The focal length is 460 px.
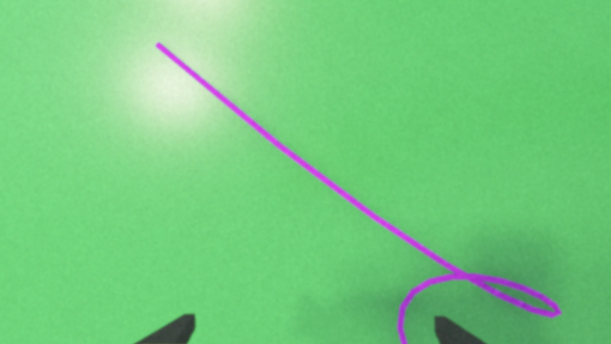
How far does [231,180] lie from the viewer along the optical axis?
0.840 ft

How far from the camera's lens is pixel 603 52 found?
233 millimetres

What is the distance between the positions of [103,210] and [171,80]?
0.084 meters

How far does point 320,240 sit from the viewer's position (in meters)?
0.258

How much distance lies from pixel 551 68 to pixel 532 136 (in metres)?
0.036

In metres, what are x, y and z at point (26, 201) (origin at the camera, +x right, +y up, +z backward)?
(-0.159, -0.017, -0.266)

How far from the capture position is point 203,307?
0.883 ft

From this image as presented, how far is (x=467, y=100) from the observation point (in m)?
0.241

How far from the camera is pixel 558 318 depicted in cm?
25.7

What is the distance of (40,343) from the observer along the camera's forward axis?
11.00 inches

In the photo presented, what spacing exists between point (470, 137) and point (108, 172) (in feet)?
0.662

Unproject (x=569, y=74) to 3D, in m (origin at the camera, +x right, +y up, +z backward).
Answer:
(0.139, 0.051, -0.236)

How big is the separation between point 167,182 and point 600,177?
239 mm

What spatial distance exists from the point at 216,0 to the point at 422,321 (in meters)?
0.212

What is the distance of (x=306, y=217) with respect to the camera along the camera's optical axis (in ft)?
0.843

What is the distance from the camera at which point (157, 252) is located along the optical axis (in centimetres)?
26.6

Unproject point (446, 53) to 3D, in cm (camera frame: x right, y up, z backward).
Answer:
(7.4, 6.3, -23.8)
